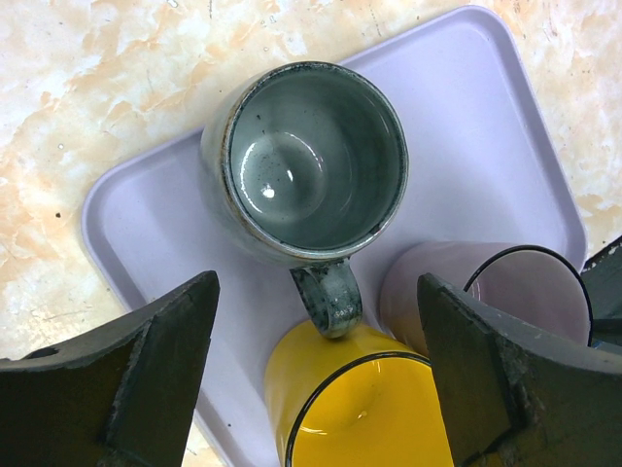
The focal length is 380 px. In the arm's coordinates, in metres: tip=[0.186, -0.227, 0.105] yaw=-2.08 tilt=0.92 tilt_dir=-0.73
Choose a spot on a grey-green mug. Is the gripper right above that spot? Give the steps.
Grey-green mug: at (305, 155)
Spot straight below the gripper: (304, 277)
Offset right in the picture ≈ 0.013 m
Offset up in the picture ≈ 0.067 m
Picture right, in the arm's axes = (cos(yaw), sin(yaw)) = (cos(-2.08), sin(-2.08)) = (-0.487, -0.873)
Picture up, in the arm's axes = (-sin(yaw), cos(yaw)) = (0.873, -0.487)
Move = offset right × picture right + offset up × picture up = 0.013 × (-0.487, -0.873) + 0.067 × (0.873, -0.487) = (0.052, -0.044) m
New position = tip + move = (0.186, -0.227) + (0.052, -0.044) = (0.238, -0.271) m
Length of the move = √(0.052² + (-0.044)²) = 0.068 m
Lined up (within 0.02 m)? 0.068 ≥ 0.02, so no
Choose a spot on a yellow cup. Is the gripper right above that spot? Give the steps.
Yellow cup: at (353, 399)
Spot straight below the gripper: (304, 277)
Offset right in the picture ≈ 0.046 m
Offset up in the picture ≈ -0.085 m
Picture right, in the arm's axes = (cos(yaw), sin(yaw)) = (cos(-2.08), sin(-2.08)) = (-0.487, -0.873)
Picture up, in the arm's axes = (-sin(yaw), cos(yaw)) = (0.873, -0.487)
Move = offset right × picture right + offset up × picture up = 0.046 × (-0.487, -0.873) + (-0.085) × (0.873, -0.487) = (-0.097, 0.001) m
New position = tip + move = (0.186, -0.227) + (-0.097, 0.001) = (0.089, -0.226) m
Length of the move = √((-0.097)² + 0.001²) = 0.097 m
Lined up (within 0.02 m)? 0.097 ≥ 0.02, so no
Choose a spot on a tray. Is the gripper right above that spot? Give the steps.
Tray: at (487, 182)
Spot straight below the gripper: (304, 277)
Offset right in the picture ≈ 0.155 m
Offset up in the picture ≈ 0.059 m
Picture right, in the arm's axes = (cos(yaw), sin(yaw)) = (cos(-2.08), sin(-2.08)) = (-0.487, -0.873)
Picture up, in the arm's axes = (-sin(yaw), cos(yaw)) = (0.873, -0.487)
Move = offset right × picture right + offset up × picture up = 0.155 × (-0.487, -0.873) + 0.059 × (0.873, -0.487) = (-0.024, -0.164) m
New position = tip + move = (0.186, -0.227) + (-0.024, -0.164) = (0.162, -0.391) m
Length of the move = √((-0.024)² + (-0.164)²) = 0.166 m
Lined up (within 0.02 m)? 0.166 ≥ 0.02, so no
